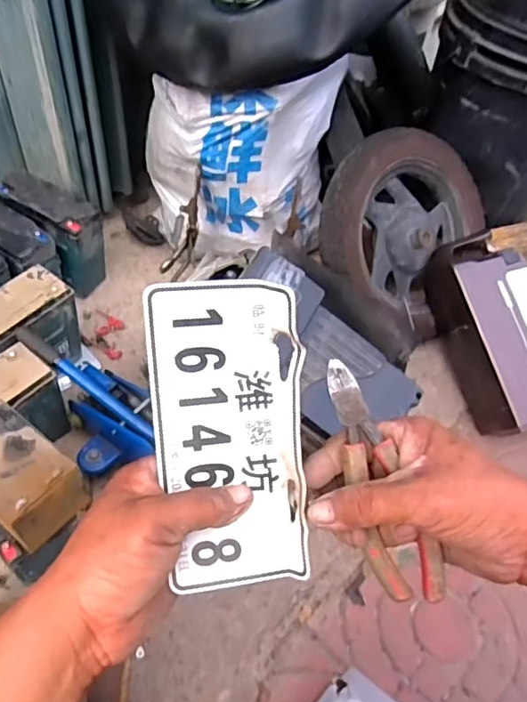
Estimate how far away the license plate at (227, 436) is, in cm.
33.0
